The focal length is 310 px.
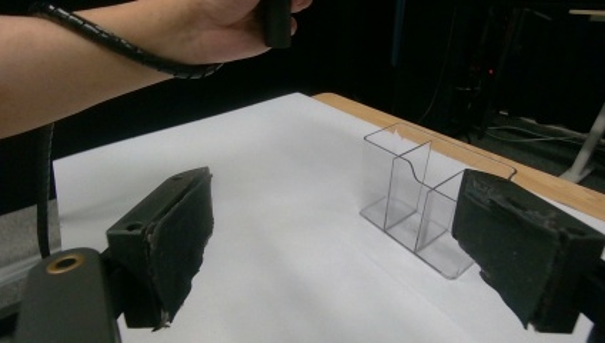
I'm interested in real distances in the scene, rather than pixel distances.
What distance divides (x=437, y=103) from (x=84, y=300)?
5.544ft

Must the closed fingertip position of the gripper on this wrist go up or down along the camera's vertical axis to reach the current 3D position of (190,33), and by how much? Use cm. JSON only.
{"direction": "up", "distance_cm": 11.4}

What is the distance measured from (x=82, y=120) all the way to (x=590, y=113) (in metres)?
2.46

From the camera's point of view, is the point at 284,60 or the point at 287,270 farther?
the point at 284,60

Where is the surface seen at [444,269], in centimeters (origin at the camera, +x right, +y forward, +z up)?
(13.6, 29.5, -9.4)

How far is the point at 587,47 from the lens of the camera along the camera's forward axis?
5.106ft

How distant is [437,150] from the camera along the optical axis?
317 millimetres

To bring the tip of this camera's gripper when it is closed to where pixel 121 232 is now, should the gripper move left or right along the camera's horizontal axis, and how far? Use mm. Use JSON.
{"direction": "left", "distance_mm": 44}

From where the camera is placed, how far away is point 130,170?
1.554ft

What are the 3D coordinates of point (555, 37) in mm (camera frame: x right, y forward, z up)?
(1342, 1629, 704)

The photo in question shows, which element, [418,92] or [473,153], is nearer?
[473,153]

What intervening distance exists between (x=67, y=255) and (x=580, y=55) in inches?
86.97

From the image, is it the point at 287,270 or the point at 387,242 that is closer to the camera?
the point at 287,270

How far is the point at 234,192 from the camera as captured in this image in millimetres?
421

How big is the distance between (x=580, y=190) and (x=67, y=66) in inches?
23.40

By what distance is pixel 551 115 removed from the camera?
5.899 ft

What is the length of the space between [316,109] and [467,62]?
1.55 meters

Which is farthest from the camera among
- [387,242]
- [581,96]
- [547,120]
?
[547,120]

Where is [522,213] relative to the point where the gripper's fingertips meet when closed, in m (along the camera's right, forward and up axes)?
(0.040, -0.044, -0.003)

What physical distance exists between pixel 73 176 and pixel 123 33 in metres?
0.33

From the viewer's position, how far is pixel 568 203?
0.40 m

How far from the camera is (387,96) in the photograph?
166.0 cm

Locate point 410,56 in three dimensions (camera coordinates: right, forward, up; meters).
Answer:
(0.519, 1.482, 0.549)

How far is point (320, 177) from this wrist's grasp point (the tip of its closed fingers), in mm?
330

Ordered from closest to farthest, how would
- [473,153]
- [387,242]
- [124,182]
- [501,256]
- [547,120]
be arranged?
[501,256]
[473,153]
[387,242]
[124,182]
[547,120]

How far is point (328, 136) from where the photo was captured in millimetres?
548

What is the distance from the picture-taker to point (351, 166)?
0.47m
